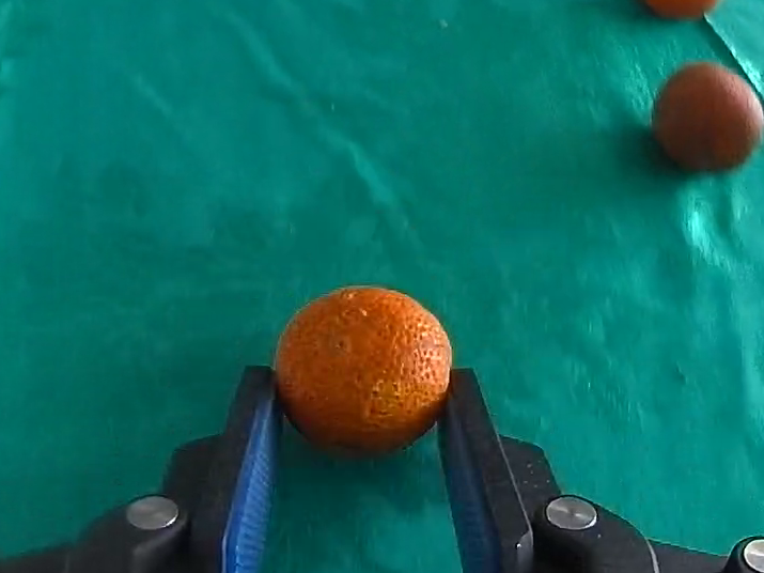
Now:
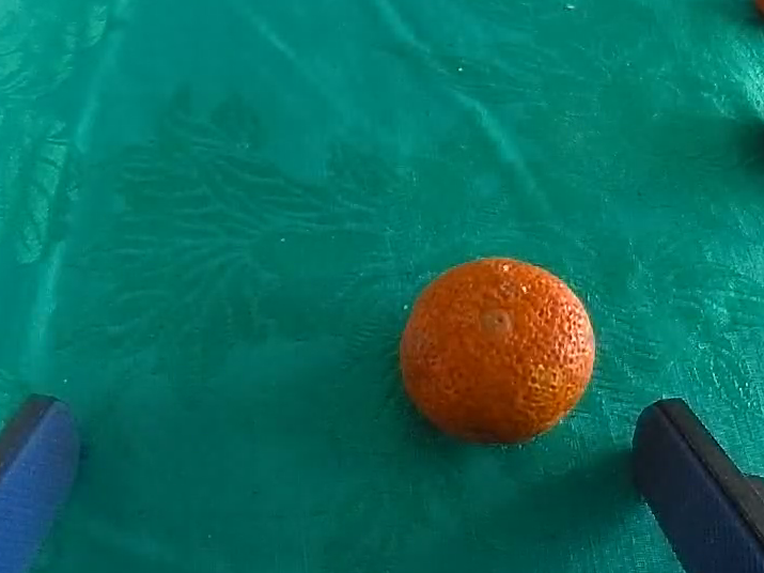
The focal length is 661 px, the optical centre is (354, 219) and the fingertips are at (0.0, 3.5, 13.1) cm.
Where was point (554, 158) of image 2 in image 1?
[427, 193]
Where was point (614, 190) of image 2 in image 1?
[489, 219]
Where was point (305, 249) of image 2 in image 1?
[193, 314]
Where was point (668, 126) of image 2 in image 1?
[543, 144]
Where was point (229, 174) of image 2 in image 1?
[118, 244]
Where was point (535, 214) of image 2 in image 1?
[409, 254]
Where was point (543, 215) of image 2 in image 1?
[417, 254]
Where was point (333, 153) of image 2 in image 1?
[214, 212]
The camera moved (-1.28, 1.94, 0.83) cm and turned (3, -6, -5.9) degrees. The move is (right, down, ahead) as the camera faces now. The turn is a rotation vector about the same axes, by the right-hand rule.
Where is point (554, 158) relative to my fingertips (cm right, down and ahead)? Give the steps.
Match in image 1: (427, 193)
Lens distortion: small
Without the rotation = (427, 193) rotated by (-3, 6, 5.9) degrees = (499, 239)
Disparity in y = 239 - 158 = 81 px
Pixels from centre = 239 - 219 = 20 px
Depth = (focal length * move down - pixels from centre * move ahead) / disparity = (661 * 1.94 - 20 * 0.83) / 81 = (1282.34 - 16.6) / 81 = 1265.74 / 81 = 15.6 cm
Right of the camera: about 4.9 cm
Down from the camera: about -1.5 cm
Offset = (right, down, depth) - fingertips = (4.9, -1.5, 15.6) - (0.0, 3.5, 13.1) = (4.9, -5.0, 2.5) cm
Would closing now pinch that exact spot? no
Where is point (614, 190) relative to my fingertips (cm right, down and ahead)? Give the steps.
Match in image 1: (489, 219)
Lens distortion: small
Without the rotation = (489, 219) rotated by (-3, 6, 5.9) degrees = (561, 272)
Disparity in y = 272 - 190 = 82 px
Pixels from centre = 272 - 219 = 53 px
Depth = (focal length * move down - pixels from centre * move ahead) / disparity = (661 * 1.94 - 53 * 0.83) / 82 = (1282.34 - 43.99) / 82 = 1238.35 / 82 = 15.1 cm
Right of the camera: about 6.3 cm
Down from the camera: about -0.7 cm
Offset = (right, down, depth) - fingertips = (6.3, -0.7, 15.1) - (0.0, 3.5, 13.1) = (6.3, -4.2, 2.0) cm
Would closing now pinch that exact spot? no
